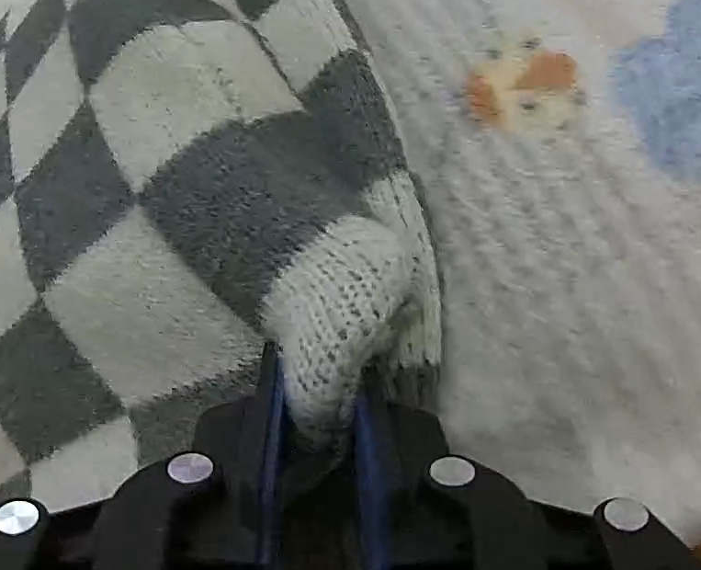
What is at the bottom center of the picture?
A black robot gripper
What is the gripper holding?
It is pinching a fold of the gray and white checkered knit fabric.
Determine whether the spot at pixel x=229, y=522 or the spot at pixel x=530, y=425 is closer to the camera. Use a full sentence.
Measured from the camera, the closer of the spot at pixel x=229, y=522 and the spot at pixel x=530, y=425 is the spot at pixel x=229, y=522.
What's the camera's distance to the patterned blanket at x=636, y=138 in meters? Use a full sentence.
Looking through the camera, the patterned blanket at x=636, y=138 is about 0.134 m away.
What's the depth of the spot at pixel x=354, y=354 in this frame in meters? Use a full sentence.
From the lens, the spot at pixel x=354, y=354 is about 0.111 m away.
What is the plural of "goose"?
Geese
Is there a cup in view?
No, there isn't
